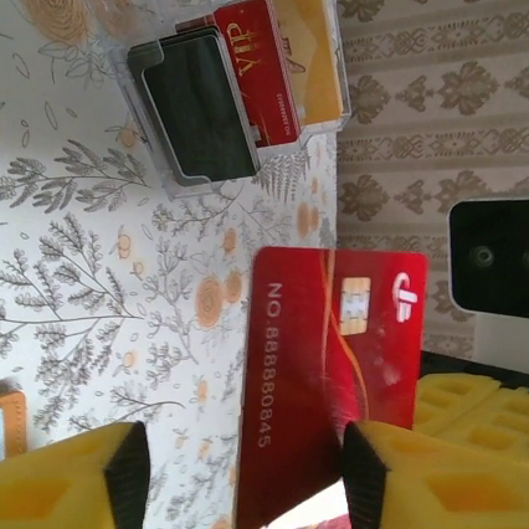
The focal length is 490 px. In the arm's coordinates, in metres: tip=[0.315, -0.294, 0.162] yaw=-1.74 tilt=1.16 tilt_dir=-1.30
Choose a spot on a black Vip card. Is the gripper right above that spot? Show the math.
Black Vip card: at (198, 109)
Spot straight below the gripper: (245, 443)
Gap right in the image ≈ 0.160 m (as if seen from straight overhead; perspective puts the point's pixel left of the landing spot)
Gap up in the image ≈ 0.115 m
Image right, in the arm's axes = (cos(yaw), sin(yaw)) = (cos(-1.74), sin(-1.74)) = (-0.168, -0.986)
Image up, in the arm's axes = (-sin(yaw), cos(yaw)) = (0.986, -0.168)
Move = gap right × image right + gap up × image up = 0.160 × (-0.168, -0.986) + 0.115 × (0.986, -0.168) = (0.087, -0.177) m
Target = tip + move = (0.315, -0.294) + (0.087, -0.177) = (0.402, -0.471) m
Length of the move = √(0.087² + (-0.177)²) = 0.197 m
Lined up (within 0.02 m)? 0.197 ≥ 0.02, so no
